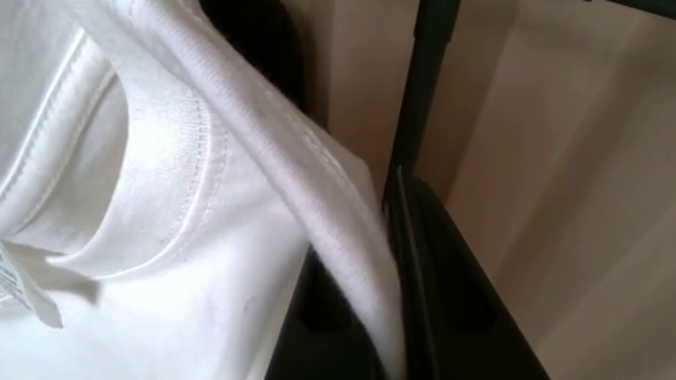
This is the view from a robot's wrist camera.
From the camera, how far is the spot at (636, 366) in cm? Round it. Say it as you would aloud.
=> Seventy-two centimetres.
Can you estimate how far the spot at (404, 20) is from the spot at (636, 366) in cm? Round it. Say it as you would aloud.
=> Sixty-five centimetres.
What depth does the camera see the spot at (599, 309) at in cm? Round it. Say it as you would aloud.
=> Sixty-eight centimetres.
